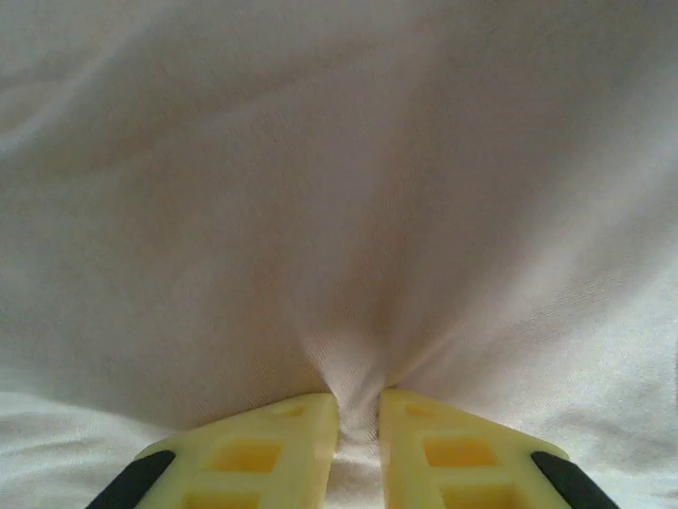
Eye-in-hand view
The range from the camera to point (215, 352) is 78 mm.
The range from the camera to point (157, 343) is 75 mm.
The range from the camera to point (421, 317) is 80 mm.
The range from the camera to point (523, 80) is 61 mm.
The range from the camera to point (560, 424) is 100 mm.
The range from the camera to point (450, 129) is 63 mm.
